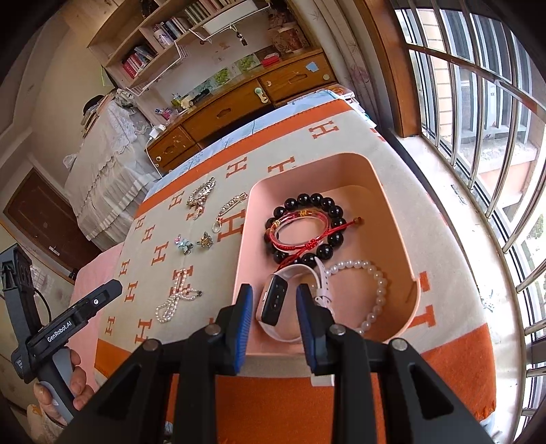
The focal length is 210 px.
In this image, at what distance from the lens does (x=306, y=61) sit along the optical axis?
687 millimetres

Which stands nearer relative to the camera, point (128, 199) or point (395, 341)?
point (395, 341)

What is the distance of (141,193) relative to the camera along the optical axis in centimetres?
123.3

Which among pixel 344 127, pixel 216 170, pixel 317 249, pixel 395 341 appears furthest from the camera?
pixel 216 170

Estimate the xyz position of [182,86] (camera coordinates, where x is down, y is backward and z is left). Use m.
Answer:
(-1.123, -1.165, 0.690)

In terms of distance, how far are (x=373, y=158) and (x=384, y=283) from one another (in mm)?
163

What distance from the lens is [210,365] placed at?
0.06 metres

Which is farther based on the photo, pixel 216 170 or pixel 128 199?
pixel 128 199

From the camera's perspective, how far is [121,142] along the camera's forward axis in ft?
3.44

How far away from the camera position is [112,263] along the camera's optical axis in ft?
2.71

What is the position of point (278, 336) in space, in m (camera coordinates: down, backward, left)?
(0.082, -0.157, -0.004)

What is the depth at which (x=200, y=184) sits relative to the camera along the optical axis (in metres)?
0.42

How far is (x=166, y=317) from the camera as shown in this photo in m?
0.25

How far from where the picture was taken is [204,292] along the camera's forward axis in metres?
0.24

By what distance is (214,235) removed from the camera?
11.49 inches

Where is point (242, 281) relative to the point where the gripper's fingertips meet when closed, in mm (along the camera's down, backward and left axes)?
(1, -37, 27)

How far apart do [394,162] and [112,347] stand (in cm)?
56.5

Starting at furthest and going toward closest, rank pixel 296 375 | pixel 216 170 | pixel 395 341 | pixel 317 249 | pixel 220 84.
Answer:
pixel 220 84, pixel 216 170, pixel 317 249, pixel 296 375, pixel 395 341

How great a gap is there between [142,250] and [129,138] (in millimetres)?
1187

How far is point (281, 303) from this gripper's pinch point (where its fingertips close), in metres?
0.05

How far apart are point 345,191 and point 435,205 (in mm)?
100

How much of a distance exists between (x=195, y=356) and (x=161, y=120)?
65.24 inches

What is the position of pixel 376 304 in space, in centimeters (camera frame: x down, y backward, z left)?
(5.2, -13.8, -7.8)

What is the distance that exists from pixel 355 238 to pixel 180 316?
0.741 feet

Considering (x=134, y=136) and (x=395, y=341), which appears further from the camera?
(x=134, y=136)

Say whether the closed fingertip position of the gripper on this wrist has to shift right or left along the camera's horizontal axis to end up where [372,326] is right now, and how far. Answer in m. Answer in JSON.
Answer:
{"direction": "right", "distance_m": 0.071}

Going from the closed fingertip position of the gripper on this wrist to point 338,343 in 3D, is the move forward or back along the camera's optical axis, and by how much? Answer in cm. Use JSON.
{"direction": "back", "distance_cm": 6.0}
